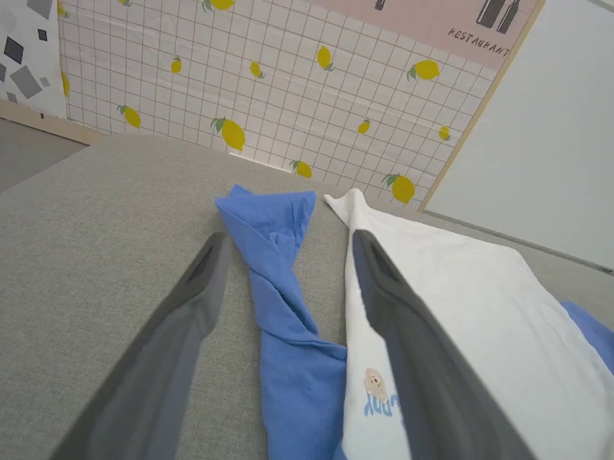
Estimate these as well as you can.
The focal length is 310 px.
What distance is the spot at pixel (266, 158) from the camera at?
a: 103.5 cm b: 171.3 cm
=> a
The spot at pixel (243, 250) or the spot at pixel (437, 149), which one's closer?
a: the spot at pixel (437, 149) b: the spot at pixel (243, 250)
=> b
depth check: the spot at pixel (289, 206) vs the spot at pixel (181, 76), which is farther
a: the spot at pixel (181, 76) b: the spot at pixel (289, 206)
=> a
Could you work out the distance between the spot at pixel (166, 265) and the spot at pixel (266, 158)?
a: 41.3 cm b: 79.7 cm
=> b
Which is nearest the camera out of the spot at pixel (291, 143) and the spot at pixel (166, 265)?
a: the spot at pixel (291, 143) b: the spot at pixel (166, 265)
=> b
